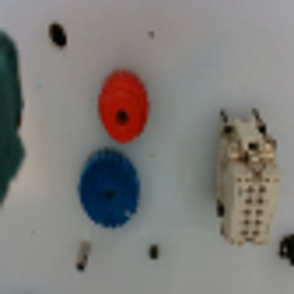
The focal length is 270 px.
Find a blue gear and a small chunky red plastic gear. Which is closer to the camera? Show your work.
Blue gear: pixel (110, 183), depth ~ 32.3 cm
Small chunky red plastic gear: pixel (124, 103), depth ~ 28.1 cm
Comparison: 28.1 < 32.3
Closer to the camera: small chunky red plastic gear
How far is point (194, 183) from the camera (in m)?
0.340
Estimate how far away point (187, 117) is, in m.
0.316
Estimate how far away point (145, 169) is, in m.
0.332
